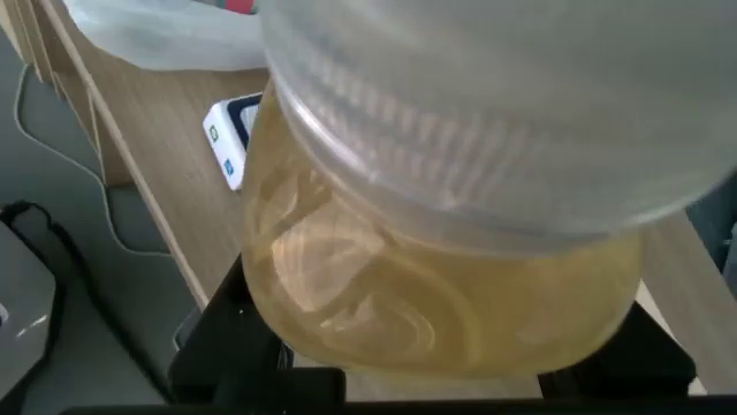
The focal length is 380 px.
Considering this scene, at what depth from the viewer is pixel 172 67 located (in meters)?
0.410

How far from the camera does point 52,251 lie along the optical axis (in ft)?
2.652
